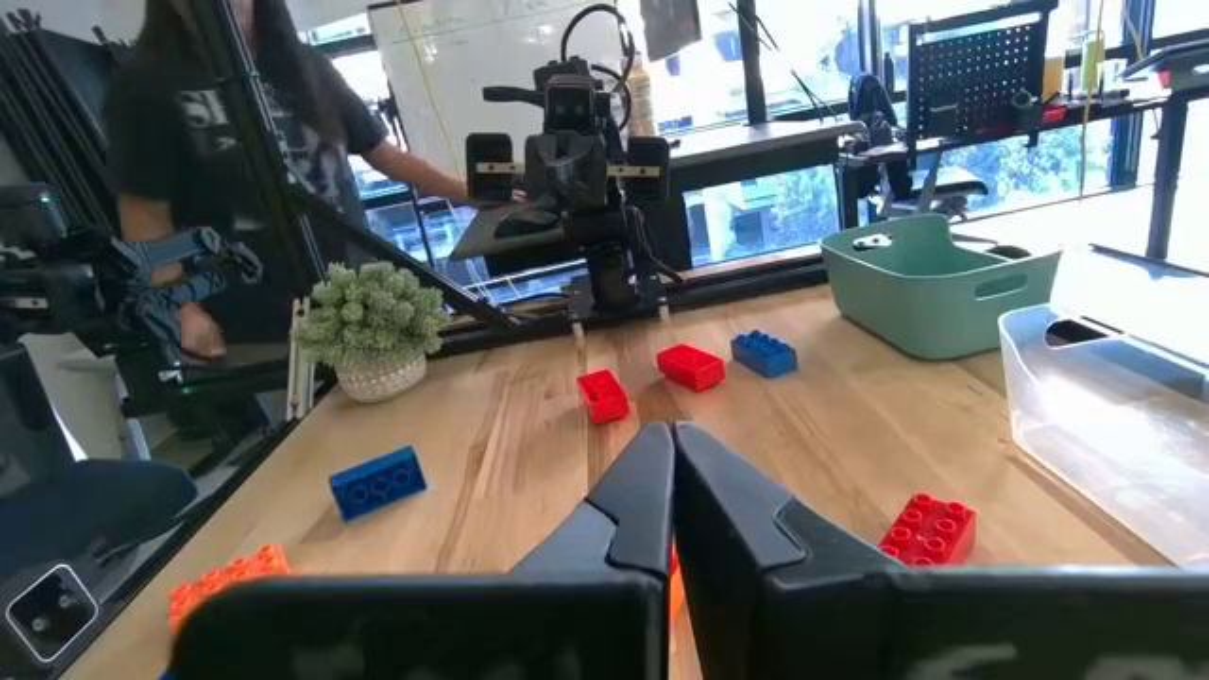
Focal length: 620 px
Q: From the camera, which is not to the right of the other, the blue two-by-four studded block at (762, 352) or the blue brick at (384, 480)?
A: the blue brick
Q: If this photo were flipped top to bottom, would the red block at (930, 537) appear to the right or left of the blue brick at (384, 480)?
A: right
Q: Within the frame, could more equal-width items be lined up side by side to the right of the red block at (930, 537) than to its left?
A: no
